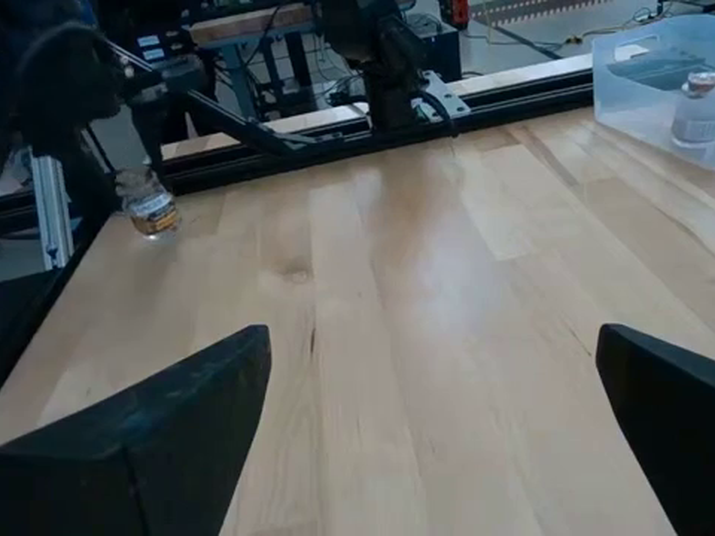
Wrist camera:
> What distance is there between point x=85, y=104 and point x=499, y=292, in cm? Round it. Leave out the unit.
34
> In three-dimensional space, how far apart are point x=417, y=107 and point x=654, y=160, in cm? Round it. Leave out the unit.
27
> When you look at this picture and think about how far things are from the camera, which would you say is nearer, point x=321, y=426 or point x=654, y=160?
point x=321, y=426
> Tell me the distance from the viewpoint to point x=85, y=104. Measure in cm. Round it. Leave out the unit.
37
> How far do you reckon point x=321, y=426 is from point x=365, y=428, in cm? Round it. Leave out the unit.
3
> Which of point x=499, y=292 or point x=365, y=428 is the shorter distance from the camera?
point x=365, y=428
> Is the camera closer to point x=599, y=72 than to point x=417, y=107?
yes
